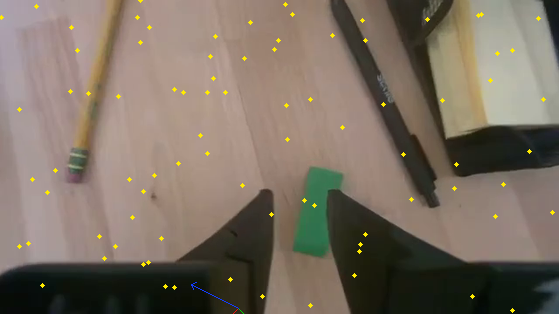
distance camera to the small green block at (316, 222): 15.3 centimeters
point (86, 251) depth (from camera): 15.8 centimeters
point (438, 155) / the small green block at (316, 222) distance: 8.2 centimeters
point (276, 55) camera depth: 17.4 centimeters
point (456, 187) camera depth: 16.2 centimeters
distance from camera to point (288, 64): 17.3 centimeters
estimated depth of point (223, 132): 16.7 centimeters
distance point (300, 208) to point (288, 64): 8.7 centimeters
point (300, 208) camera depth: 15.6 centimeters
